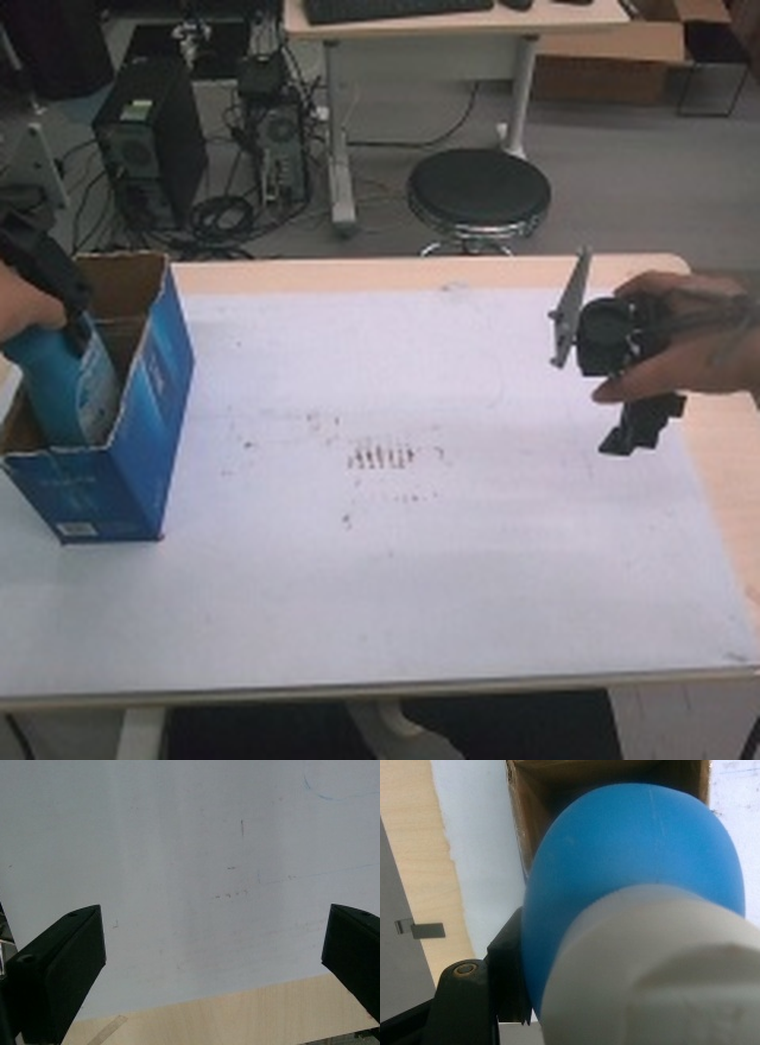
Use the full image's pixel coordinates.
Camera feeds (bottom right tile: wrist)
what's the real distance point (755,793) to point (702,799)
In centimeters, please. about 20.4 cm
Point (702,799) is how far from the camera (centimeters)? about 12.7 cm
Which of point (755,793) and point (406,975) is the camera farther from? point (406,975)
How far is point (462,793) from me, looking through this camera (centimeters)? about 30.2 cm
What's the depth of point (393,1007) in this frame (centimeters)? about 123.3 cm
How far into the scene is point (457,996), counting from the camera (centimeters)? about 7.3 cm
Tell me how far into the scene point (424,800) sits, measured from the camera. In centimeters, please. about 31.7 cm
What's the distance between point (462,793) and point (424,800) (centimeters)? about 5.2 cm
